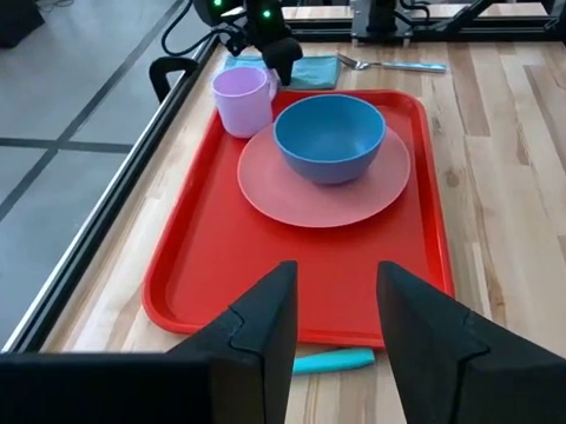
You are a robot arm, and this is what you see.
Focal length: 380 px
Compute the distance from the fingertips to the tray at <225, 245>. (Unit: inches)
15.8
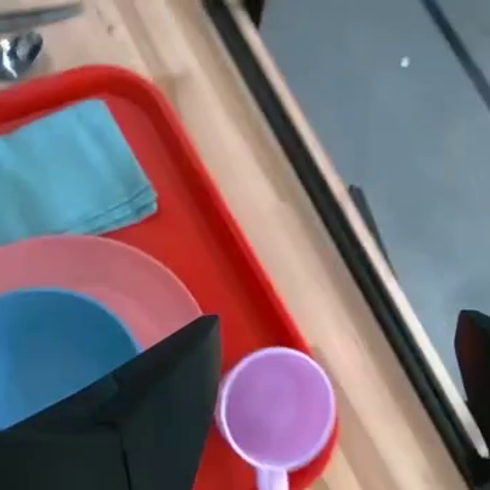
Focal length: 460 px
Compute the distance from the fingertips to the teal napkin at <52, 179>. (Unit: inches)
15.6
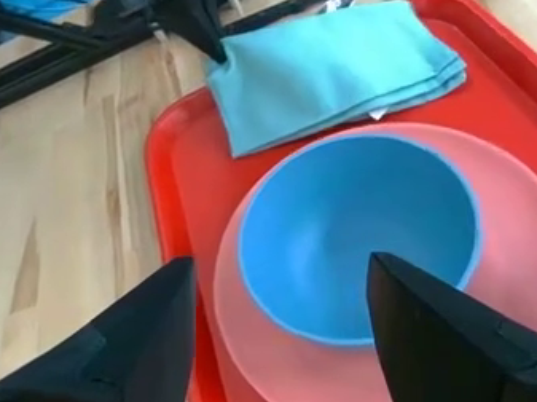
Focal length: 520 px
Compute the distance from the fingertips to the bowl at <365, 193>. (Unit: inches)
11.2
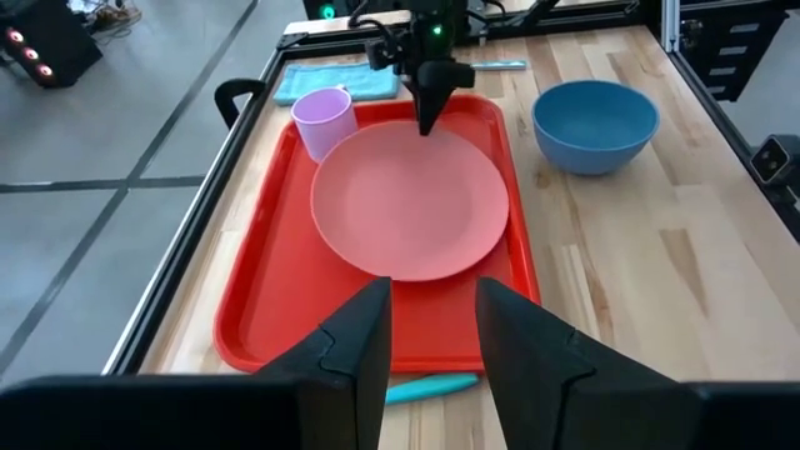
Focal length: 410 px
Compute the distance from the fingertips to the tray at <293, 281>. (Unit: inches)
16.1
